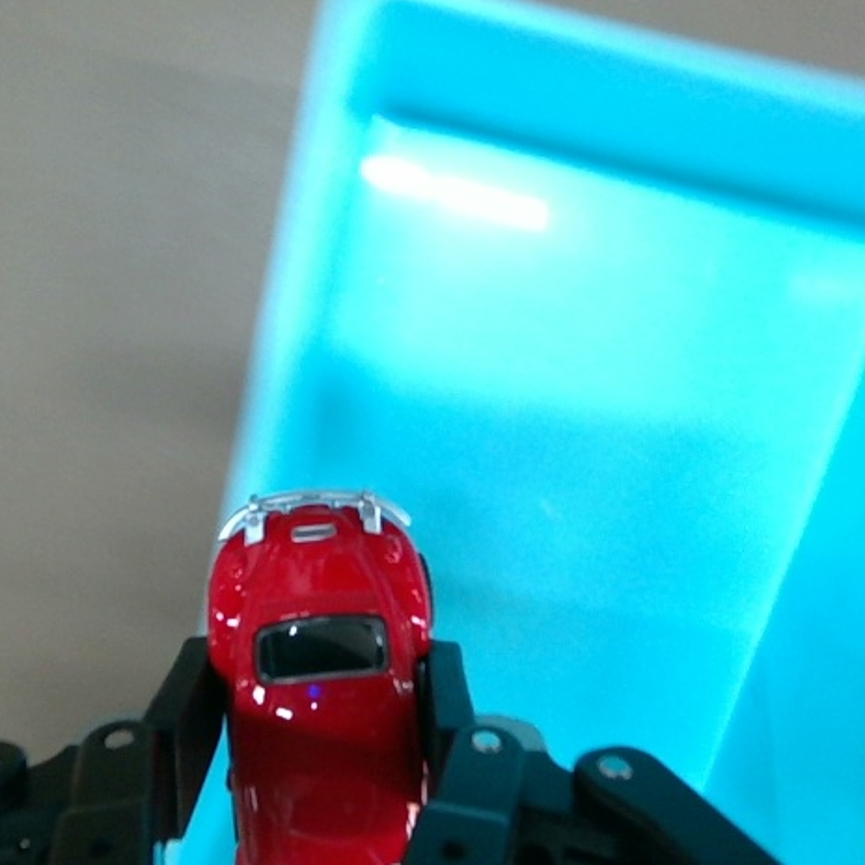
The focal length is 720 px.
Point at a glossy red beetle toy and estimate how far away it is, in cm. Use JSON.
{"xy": [317, 651], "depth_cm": 12.7}
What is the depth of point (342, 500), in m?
0.150
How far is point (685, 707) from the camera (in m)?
0.332
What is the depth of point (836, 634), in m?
0.276
